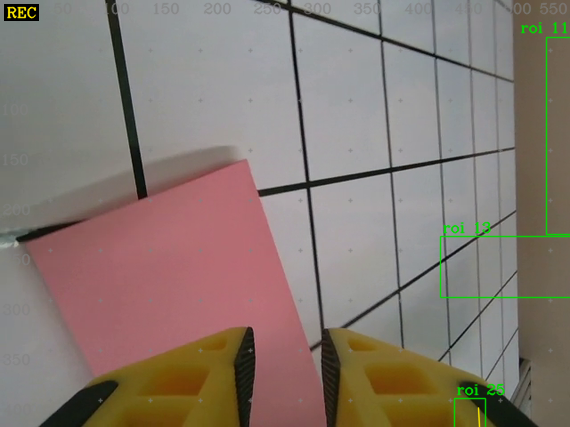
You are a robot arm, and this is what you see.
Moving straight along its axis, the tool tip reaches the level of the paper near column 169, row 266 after 0.056 m.
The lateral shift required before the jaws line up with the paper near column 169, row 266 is 0.050 m to the left.
